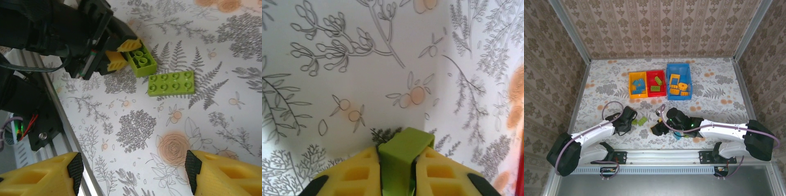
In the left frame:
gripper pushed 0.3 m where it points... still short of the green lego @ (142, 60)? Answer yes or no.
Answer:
No.
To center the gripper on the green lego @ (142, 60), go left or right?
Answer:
Right.
